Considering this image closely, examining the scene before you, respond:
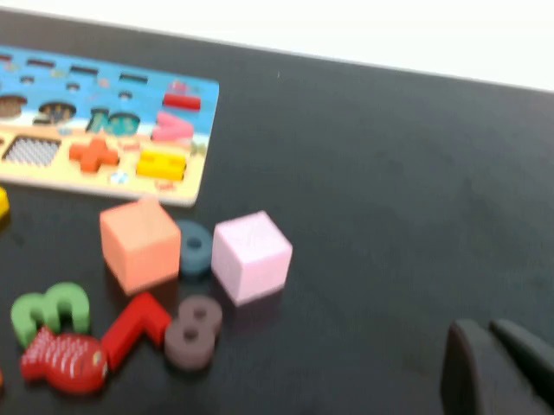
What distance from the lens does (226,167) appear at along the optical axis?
0.417m

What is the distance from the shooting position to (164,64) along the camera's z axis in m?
0.534

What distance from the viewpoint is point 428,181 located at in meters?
0.449

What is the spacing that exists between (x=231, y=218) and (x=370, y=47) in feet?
1.142

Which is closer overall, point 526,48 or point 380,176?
point 380,176

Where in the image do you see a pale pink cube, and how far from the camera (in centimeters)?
(252, 256), 30.1 centimeters

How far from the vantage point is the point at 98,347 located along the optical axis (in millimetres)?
260

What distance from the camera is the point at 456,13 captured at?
1.959 ft

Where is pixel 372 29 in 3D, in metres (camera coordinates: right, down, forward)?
(0.118, -0.212, 0.605)

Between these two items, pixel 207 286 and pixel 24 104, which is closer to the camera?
pixel 207 286

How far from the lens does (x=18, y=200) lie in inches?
13.70

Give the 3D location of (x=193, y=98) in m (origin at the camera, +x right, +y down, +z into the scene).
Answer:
(-0.070, -0.106, 0.479)

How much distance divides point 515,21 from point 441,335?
1.462ft

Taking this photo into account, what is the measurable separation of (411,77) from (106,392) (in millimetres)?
489

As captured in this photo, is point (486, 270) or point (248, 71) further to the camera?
point (248, 71)

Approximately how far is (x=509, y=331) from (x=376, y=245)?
10.67 inches

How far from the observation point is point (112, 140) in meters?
0.411

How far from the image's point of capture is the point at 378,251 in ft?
1.215
